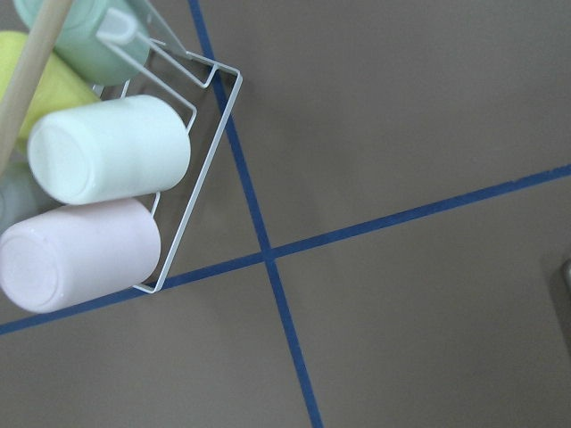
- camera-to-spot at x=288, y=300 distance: 38.9 cm.
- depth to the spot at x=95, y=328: 40.5 cm.
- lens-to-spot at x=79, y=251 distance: 24.9 cm.
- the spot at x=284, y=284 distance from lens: 39.0 cm.
